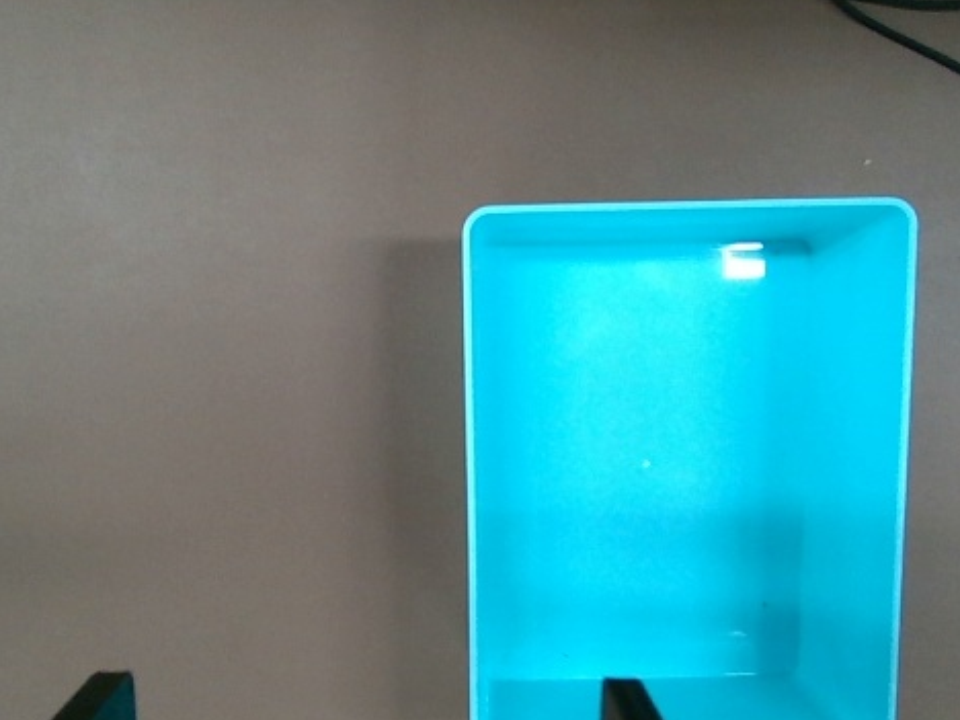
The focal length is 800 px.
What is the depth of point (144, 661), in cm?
55.9
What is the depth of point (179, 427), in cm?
54.0
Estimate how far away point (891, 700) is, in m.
0.44
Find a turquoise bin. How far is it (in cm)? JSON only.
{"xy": [690, 368], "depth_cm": 52.6}
